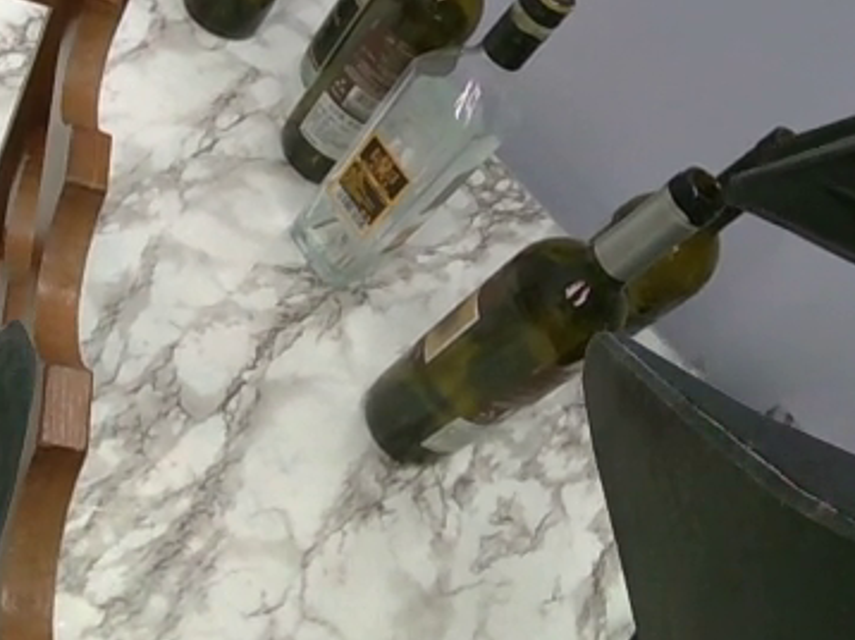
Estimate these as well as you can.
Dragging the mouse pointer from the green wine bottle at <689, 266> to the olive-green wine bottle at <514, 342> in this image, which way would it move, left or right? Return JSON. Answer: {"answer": "left"}
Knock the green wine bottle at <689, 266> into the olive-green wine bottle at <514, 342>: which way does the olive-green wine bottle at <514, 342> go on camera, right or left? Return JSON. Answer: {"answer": "left"}
